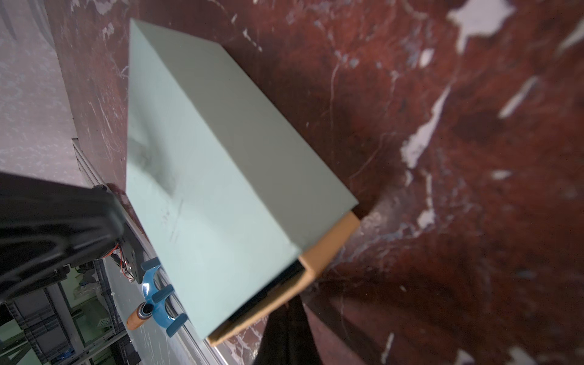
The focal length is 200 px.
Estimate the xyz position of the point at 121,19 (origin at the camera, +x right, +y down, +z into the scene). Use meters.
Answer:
(-0.130, -0.121, 0.162)

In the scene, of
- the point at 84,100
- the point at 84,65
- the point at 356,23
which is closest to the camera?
the point at 356,23

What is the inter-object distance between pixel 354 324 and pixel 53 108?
68.6 cm

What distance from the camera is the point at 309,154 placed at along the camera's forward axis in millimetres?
73

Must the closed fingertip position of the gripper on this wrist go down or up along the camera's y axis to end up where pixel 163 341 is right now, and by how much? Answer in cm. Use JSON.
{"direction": "down", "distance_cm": 17.2}

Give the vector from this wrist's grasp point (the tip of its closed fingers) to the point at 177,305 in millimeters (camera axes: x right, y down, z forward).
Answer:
(-125, 80, 140)

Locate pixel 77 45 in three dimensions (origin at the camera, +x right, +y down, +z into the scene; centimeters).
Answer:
(-27.3, -16.8, 26.8)

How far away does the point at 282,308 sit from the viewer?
0.081 metres

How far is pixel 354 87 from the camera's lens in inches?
2.52

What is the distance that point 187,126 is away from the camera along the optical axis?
0.212 feet

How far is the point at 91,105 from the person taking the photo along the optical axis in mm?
293

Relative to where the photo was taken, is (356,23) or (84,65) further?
(84,65)

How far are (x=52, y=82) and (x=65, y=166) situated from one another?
7.11 inches

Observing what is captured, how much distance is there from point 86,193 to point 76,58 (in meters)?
0.360

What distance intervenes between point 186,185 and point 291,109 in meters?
0.047

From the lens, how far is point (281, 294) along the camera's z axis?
5.7cm

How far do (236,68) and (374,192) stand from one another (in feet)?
0.238

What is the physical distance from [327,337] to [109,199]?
0.340 ft

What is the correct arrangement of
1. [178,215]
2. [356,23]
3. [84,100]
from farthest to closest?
[84,100] → [178,215] → [356,23]

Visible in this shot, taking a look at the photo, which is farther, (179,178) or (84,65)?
(84,65)

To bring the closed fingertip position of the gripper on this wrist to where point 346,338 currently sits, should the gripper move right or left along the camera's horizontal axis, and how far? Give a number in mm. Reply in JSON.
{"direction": "right", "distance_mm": 26}

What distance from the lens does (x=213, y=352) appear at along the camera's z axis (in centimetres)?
19.5

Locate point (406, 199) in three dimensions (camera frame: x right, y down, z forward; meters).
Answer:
(0.036, 0.005, 0.062)

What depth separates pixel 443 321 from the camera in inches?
2.47

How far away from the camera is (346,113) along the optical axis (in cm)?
6.7

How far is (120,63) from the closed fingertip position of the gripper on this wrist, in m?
0.231

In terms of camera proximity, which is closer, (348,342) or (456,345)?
(456,345)
